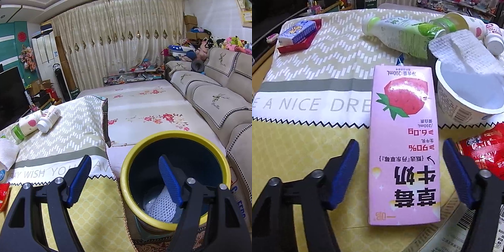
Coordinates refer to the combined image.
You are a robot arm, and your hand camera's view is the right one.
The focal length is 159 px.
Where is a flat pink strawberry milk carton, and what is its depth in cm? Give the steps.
Location: (403, 140)
Edges: (369, 146), (439, 145)
Apparent size = sqrt((439 - 369)^2 + (146 - 145)^2) = 70 px
Real size ≈ 4.7 cm
Distance from the camera = focal length * real size / apparent size = 159 * 4.7 / 70 = 10.7 cm
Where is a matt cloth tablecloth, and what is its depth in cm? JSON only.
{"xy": [302, 145], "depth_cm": 14.2}
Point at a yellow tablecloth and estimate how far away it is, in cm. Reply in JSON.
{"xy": [297, 165], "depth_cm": 12.7}
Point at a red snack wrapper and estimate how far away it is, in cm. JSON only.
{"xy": [500, 152], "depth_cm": 13.4}
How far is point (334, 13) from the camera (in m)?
0.307
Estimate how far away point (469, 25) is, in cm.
24.7
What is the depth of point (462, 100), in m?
0.130
